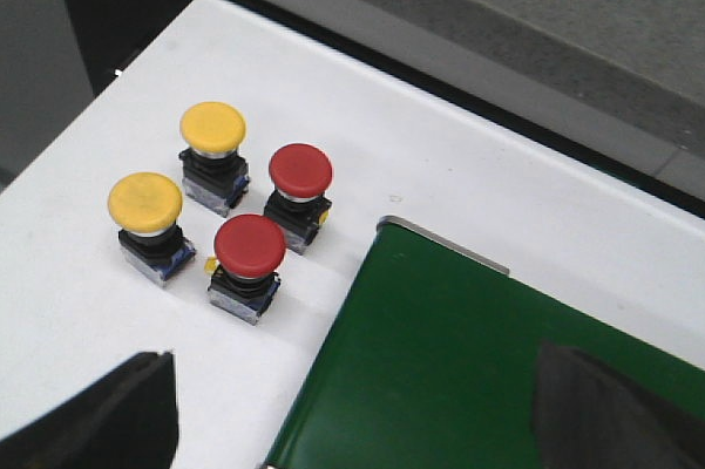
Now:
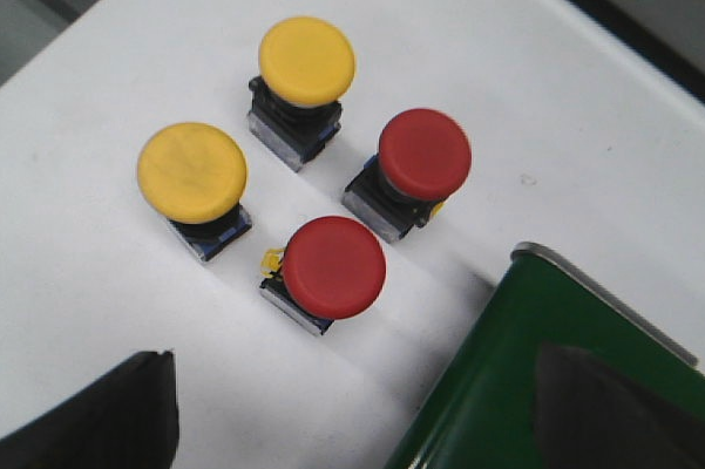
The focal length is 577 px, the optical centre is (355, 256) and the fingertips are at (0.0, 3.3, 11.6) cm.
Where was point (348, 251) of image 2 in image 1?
[256, 230]
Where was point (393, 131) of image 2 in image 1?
[277, 159]
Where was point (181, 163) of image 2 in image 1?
[137, 196]
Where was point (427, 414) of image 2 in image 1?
[330, 334]
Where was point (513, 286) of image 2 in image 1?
[378, 246]
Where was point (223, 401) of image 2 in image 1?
[191, 382]
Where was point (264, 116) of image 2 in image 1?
[193, 176]
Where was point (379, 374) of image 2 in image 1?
[309, 346]
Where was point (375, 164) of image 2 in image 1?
[275, 192]
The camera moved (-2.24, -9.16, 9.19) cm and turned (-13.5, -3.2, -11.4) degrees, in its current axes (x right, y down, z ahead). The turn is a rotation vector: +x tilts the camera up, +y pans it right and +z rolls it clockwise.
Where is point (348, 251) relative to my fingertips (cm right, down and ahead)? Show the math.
Match in image 1: (256, 230)
Lens distortion: small
Corrected for the turn = (256, 230) rotated by (13.5, 3.2, 11.4) degrees = (306, 74)
Shift in y = 74 - 251 = -177 px
Pixels from centre = 74 - 256 = -182 px
Depth = (focal length * move down - pixels from centre * move ahead) / shift = (577 * (-9.16) - (-182) * 9.19) / (-177) = (-5285.32 - (-1672.58)) / (-177) = -3612.74 / (-177) = 20.4 cm
Right of the camera = (x - centre x) * depth / focal length = (348 - 355) * 20.4 / 577 = -0.2 cm
Down from the camera = (y - centre y) * depth / focal length = (251 - 256) * 20.4 / 577 = -0.2 cm
From the fingertips = (right, down, depth) - fingertips = (-0.2, -0.2, 20.4) - (0.0, 3.3, 11.6) = (-0.2, -3.5, 8.8) cm
Between the fingers? no
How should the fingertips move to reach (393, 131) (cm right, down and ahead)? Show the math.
Match in image 1: (277, 159)
Lens distortion: small
Corrected for the turn = (277, 159) rotated by (13.5, 3.2, 11.4) degrees = (341, 1)
Shift in y = 1 - 131 = -130 px
Pixels from centre = 1 - 256 = -255 px
Depth = (focal length * move down - pixels from centre * move ahead) / shift = (577 * (-9.16) - (-255) * 9.19) / (-130) = (-5285.32 - (-2343.45)) / (-130) = -2941.87 / (-130) = 22.6 cm
Right of the camera = (x - centre x) * depth / focal length = (393 - 355) * 22.6 / 577 = 1.5 cm
Down from the camera = (y - centre y) * depth / focal length = (131 - 256) * 22.6 / 577 = -4.9 cm
From the fingertips = (right, down, depth) - fingertips = (1.5, -4.9, 22.6) - (0.0, 3.3, 11.6) = (1.5, -8.2, 11.0) cm
Between the fingers? no
